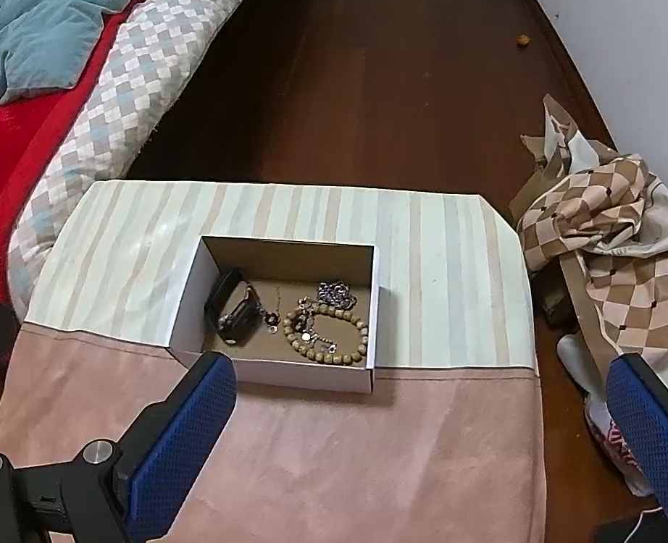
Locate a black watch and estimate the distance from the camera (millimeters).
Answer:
(233, 303), 460 millimeters

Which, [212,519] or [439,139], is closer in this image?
[212,519]

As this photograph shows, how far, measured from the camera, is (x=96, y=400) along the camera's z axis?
0.411 metres

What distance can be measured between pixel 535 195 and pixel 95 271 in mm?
797

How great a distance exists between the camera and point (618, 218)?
2.202 feet

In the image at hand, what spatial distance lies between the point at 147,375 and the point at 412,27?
1636 millimetres

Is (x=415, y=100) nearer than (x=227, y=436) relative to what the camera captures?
No

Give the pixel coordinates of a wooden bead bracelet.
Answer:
(326, 332)

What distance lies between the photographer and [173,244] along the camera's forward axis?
1.663 feet

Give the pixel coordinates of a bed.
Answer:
(25, 85)

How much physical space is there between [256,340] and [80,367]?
21.1 centimetres

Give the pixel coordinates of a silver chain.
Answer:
(338, 292)

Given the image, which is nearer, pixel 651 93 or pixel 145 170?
pixel 651 93

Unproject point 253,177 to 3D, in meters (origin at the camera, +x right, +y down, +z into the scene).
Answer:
(-0.219, -0.245, 1.167)

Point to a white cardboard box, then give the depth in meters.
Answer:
(185, 309), 0.395 meters

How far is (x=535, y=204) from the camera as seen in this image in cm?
79.8

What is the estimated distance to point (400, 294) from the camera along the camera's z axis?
1.484 feet

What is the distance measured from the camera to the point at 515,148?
1.175 m

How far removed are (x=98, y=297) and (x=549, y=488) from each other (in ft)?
2.610

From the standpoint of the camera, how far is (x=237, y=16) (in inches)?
66.85

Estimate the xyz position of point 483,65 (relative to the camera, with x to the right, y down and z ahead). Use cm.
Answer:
(51.4, -73.4, 140.3)

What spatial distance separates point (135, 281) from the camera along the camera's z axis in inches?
19.03
